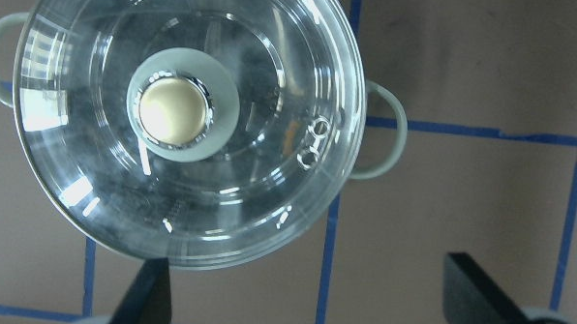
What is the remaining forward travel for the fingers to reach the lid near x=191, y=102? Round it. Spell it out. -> nine centimetres
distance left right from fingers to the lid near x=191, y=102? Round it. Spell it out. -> six centimetres to the left
